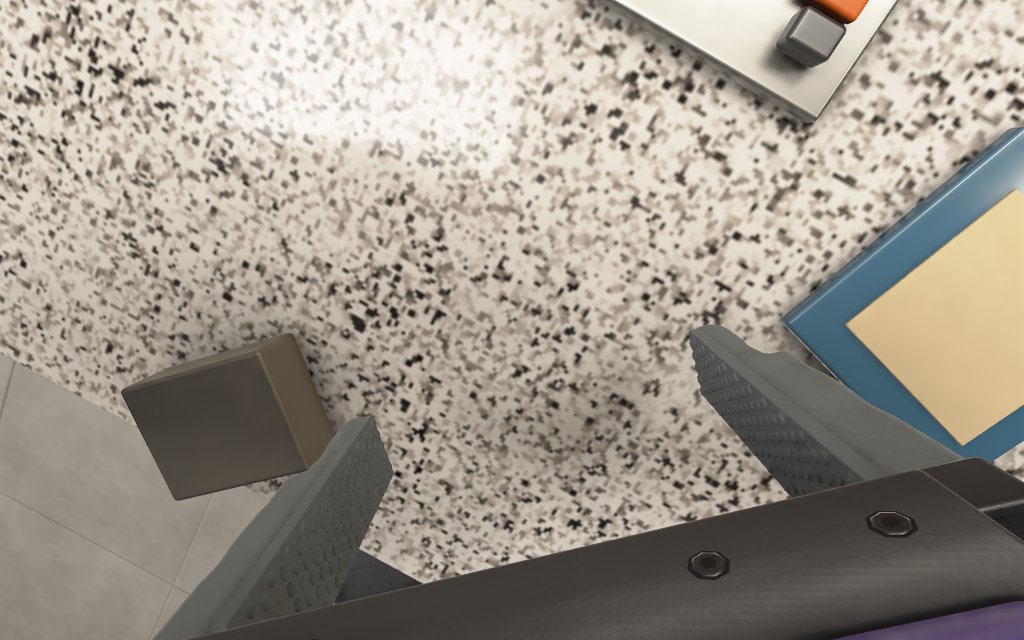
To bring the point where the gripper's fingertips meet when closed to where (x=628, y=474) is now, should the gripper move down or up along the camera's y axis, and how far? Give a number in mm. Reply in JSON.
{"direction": "down", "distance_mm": 40}

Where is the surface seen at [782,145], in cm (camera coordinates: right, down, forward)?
(10.0, -6.5, 19.7)

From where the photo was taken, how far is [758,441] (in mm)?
131

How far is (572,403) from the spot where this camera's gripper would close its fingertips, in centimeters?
5.4

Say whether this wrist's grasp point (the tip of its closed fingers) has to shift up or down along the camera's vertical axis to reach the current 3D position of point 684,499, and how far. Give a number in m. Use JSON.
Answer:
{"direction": "down", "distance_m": 0.052}

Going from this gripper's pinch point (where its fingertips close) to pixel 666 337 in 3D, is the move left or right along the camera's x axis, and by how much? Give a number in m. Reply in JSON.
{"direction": "right", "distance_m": 0.056}

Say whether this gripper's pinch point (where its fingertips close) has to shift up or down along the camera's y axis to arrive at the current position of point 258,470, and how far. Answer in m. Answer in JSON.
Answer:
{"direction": "down", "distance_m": 0.035}

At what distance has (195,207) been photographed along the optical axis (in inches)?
9.07

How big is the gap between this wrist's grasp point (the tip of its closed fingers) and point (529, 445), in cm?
6.4

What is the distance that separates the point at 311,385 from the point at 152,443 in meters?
0.07

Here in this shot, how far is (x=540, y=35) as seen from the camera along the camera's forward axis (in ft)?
0.65

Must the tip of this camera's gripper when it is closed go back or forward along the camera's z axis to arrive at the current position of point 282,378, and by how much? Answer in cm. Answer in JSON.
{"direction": "forward", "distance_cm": 4.0}

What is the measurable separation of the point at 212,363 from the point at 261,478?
0.176 feet

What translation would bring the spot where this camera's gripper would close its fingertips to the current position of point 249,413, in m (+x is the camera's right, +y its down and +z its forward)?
(-0.117, 0.010, 0.038)

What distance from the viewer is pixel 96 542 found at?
1.50 metres

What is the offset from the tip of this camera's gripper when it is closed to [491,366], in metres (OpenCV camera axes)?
(-0.017, -0.009, 0.050)

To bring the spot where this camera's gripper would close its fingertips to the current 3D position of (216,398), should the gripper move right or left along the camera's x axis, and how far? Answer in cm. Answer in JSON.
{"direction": "left", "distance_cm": 13.1}

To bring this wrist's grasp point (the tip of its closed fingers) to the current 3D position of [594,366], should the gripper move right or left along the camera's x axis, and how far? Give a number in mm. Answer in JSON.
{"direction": "right", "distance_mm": 27}

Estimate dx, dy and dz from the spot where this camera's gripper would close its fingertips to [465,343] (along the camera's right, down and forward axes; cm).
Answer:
(-2.8, -1.9, 4.9)

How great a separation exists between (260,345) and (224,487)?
0.07 m
